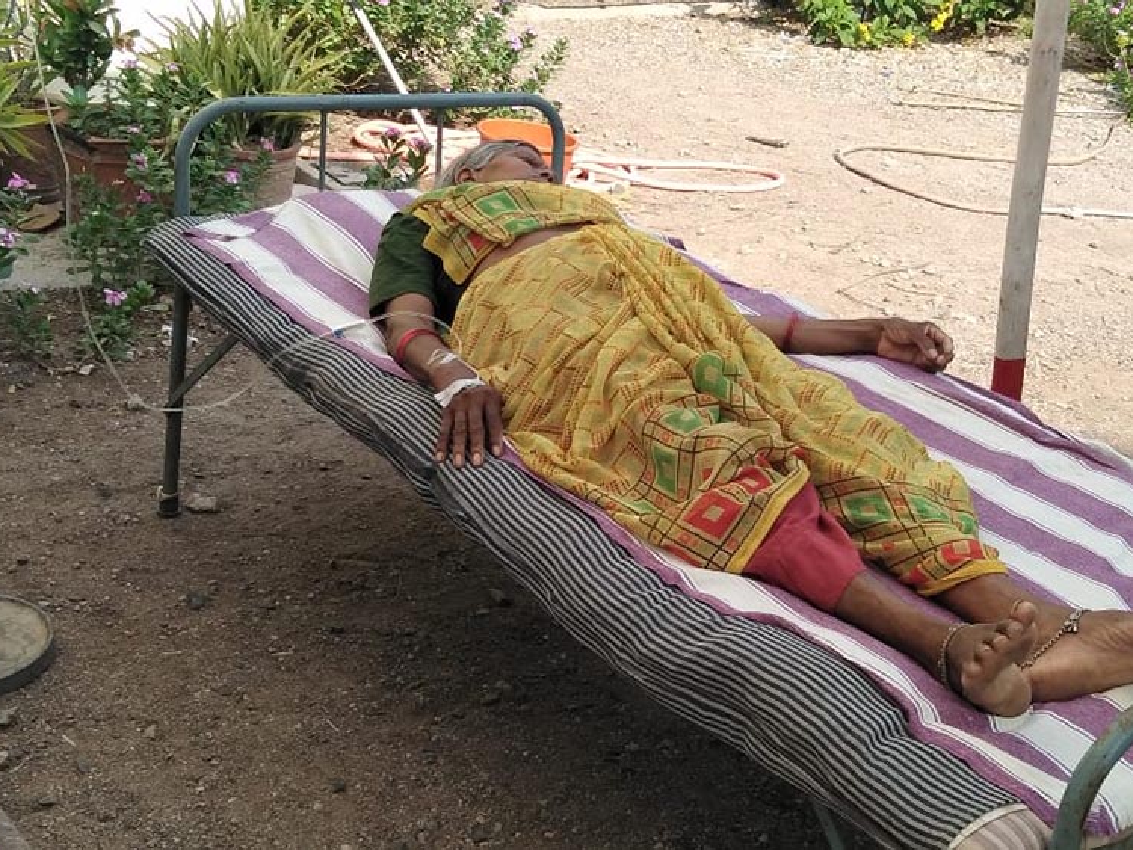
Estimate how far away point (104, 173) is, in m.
4.812
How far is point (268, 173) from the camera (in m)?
5.035
